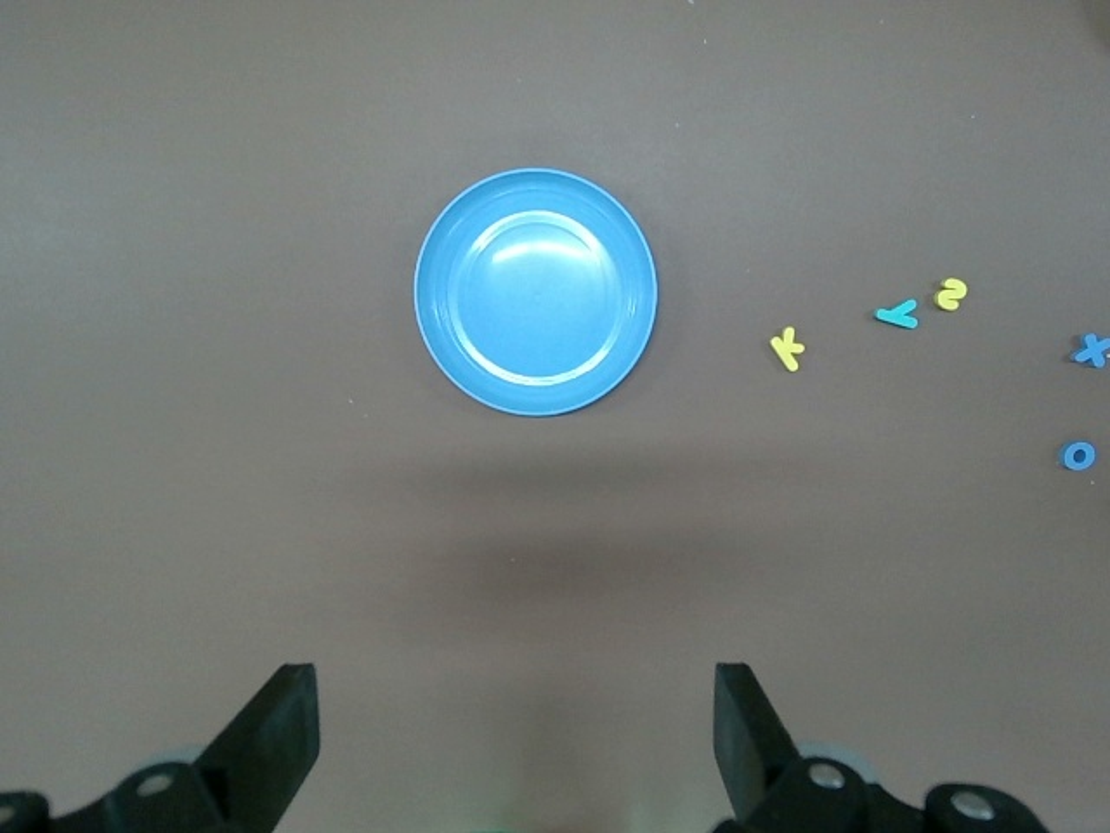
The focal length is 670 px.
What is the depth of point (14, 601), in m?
0.641
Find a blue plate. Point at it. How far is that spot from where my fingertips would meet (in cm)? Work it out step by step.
Where the fingertips would meet: pixel (518, 678), depth ≈ 16.4 cm
Blue plate: pixel (538, 294), depth ≈ 56.1 cm
Ahead = object depth - fingertip depth = 56.1 - 16.4 = 39.7 cm
Right of the fingertips ≈ -0.8 cm
Down from the fingertips ≈ -17.0 cm
Total distance = sqrt(ahead^2 + right^2 + down^2) = sqrt(39.7^2 + (-0.8)^2 + (-17.0)^2) = 43.2 cm
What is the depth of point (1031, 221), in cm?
53.7
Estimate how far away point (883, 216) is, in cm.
54.3
